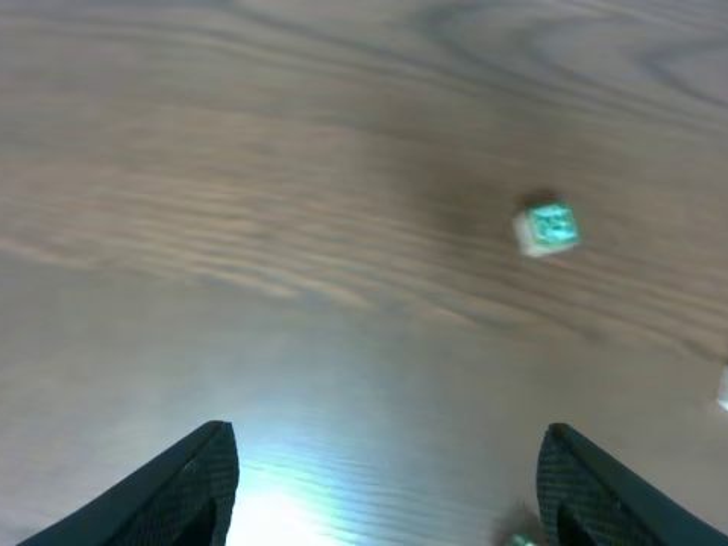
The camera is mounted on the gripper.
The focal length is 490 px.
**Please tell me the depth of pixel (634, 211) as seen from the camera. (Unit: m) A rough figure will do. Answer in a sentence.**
Pixel (634, 211) lies at roughly 0.39m from the camera.

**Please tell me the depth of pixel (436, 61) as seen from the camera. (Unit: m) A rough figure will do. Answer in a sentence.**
Pixel (436, 61) lies at roughly 0.42m from the camera.

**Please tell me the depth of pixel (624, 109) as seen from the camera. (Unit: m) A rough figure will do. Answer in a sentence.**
Pixel (624, 109) lies at roughly 0.41m from the camera.

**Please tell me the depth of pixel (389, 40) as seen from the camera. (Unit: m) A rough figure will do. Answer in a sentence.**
Pixel (389, 40) lies at roughly 0.42m from the camera.

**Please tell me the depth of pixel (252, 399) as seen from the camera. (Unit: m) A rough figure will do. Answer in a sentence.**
Pixel (252, 399) lies at roughly 0.37m from the camera.

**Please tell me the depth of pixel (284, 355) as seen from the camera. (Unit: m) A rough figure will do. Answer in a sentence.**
Pixel (284, 355) lies at roughly 0.38m from the camera.

